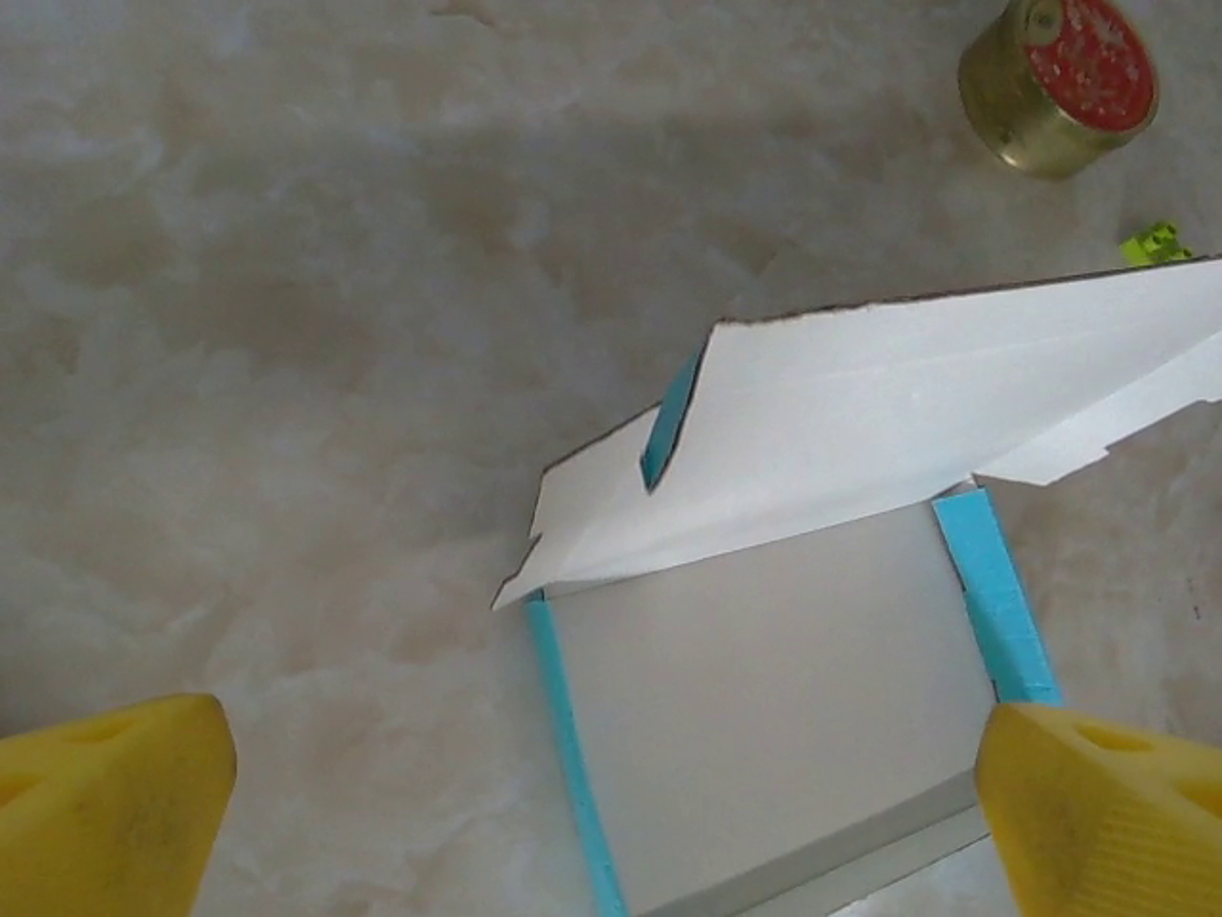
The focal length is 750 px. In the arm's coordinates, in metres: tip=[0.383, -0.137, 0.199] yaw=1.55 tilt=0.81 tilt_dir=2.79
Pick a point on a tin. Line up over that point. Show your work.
Tin: at (1056, 63)
Where the gripper would land: (431, 710)
Gap right in the image: about 0.288 m
Gap up in the image: about 0.319 m
Image right, in the arm's axes = (cos(yaw), sin(yaw)) = (cos(1.55), sin(1.55)) = (0.021, 1.000)
Image up, in the arm's axes = (-sin(yaw), cos(yaw)) = (-1.000, 0.021)
Move = gap right * image right + gap up * image up = 0.288 * (0.021, 1.000) + 0.319 * (-1.000, 0.021) = (-0.313, 0.295) m
Goal = tip + move = (0.383, -0.137) + (-0.313, 0.295) = (0.070, 0.158) m
Distance to move = sqrt((-0.313)^2 + 0.295^2) = 0.430 m
Lined up already (within 0.02 m)? 0.430 >= 0.02, so no
